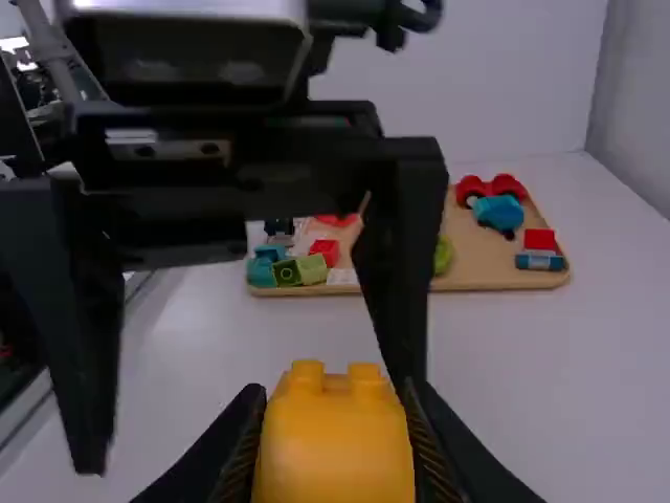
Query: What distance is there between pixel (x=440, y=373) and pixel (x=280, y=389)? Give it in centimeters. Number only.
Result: 29.2
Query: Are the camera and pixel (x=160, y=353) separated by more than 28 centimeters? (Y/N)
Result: Y
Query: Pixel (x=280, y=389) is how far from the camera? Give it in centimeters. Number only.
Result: 9.6
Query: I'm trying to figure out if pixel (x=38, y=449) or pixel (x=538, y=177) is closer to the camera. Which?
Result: pixel (x=38, y=449)
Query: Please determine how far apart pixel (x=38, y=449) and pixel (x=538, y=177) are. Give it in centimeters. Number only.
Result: 73.2
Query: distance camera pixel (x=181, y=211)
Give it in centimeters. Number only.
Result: 15.0
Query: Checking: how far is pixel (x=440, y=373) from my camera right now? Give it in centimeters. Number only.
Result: 36.0
